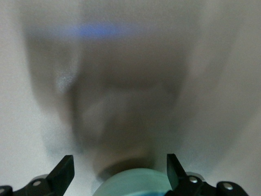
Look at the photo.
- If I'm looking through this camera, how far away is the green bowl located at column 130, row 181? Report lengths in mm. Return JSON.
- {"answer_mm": 154}
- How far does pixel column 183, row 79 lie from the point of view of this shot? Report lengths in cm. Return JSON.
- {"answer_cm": 13.7}
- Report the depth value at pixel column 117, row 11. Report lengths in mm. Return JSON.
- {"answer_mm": 102}
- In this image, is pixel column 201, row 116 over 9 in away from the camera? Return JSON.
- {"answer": false}
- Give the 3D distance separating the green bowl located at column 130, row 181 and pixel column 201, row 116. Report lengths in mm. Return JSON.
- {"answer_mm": 98}
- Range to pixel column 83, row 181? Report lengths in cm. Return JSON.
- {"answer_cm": 20.0}
